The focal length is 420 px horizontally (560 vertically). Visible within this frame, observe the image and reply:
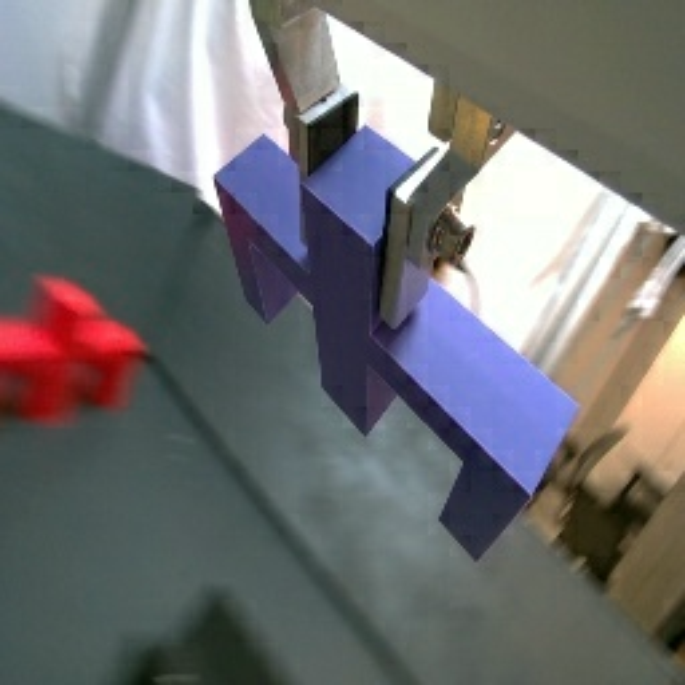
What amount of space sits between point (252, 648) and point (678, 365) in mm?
3796

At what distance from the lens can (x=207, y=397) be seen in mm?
549

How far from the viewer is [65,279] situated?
0.48 meters

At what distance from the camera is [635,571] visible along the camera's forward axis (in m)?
1.65

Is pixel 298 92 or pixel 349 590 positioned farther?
pixel 349 590

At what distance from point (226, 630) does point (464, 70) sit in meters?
0.34

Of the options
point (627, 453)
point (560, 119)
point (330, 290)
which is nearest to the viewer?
point (560, 119)

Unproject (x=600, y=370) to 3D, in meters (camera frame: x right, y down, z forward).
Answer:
(2.124, 0.150, 3.314)

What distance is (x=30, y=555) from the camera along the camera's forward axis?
1.013ft

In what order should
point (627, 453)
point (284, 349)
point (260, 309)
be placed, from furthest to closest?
point (627, 453)
point (284, 349)
point (260, 309)

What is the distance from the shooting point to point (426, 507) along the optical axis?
1.647 ft

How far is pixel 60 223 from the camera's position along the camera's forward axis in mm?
470

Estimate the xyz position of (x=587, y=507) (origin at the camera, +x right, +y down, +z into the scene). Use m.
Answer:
(1.555, 0.746, 2.553)

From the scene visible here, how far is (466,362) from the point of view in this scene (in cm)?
14.0

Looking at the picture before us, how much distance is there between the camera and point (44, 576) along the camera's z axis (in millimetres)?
304

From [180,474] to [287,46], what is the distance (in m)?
0.41

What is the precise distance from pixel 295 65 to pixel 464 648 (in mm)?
466

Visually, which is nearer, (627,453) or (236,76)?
(236,76)

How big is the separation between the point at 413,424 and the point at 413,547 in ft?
0.38

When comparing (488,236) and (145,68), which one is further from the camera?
(145,68)

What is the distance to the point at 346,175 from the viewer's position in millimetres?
131

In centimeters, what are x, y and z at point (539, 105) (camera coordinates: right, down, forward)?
(3.1, -2.7, 6.3)

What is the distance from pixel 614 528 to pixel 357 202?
2.97m
